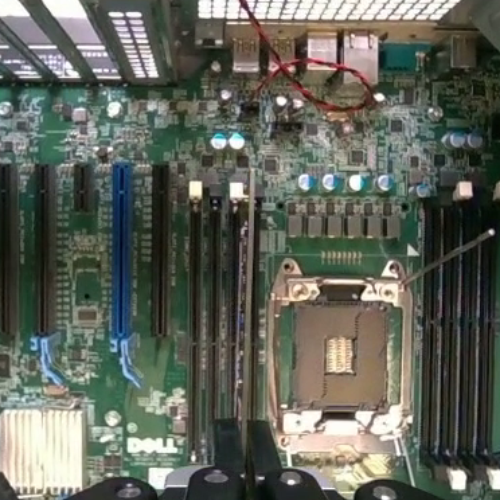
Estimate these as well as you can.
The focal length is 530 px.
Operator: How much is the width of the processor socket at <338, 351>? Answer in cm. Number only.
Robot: 7.9
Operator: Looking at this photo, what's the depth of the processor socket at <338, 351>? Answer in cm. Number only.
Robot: 28.3
